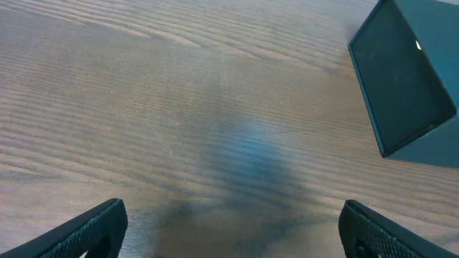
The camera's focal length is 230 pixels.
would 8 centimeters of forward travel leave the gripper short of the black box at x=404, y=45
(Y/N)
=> Y
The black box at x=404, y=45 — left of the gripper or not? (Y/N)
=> N
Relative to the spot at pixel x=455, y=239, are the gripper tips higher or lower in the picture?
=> higher
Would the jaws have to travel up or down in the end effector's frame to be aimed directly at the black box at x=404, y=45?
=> up
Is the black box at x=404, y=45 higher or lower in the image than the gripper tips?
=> higher
